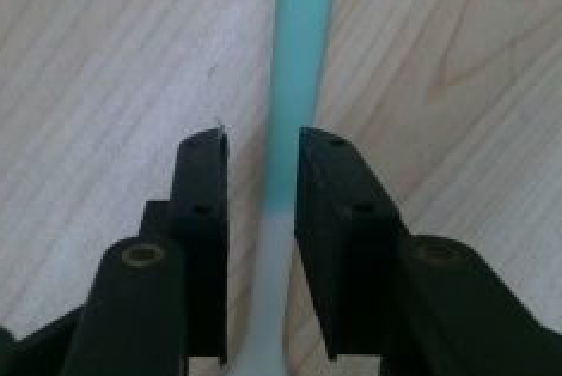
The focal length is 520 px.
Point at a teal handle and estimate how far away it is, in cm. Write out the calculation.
Location: (295, 53)
Endpoints: (276, 29), (326, 34)
Apparent span = √((326 − 276)² + (34 − 29)²) = 50 px
True span ≈ 1.3 cm
Distance = focal length × true span / apparent span = 520 × 1.3 / 50 = 13.5 cm
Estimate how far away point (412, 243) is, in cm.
7.3
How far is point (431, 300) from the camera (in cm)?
6.1
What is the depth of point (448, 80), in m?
0.13
